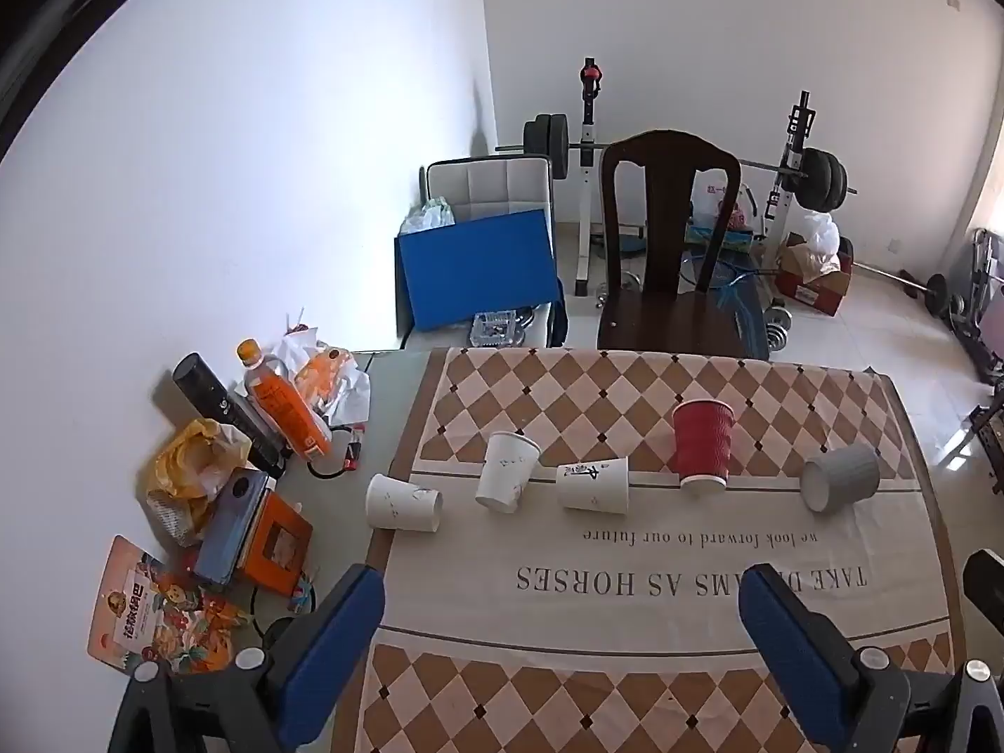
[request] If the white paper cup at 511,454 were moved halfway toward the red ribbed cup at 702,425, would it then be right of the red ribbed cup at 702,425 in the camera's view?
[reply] no
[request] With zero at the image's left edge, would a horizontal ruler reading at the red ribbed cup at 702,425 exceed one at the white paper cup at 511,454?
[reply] yes
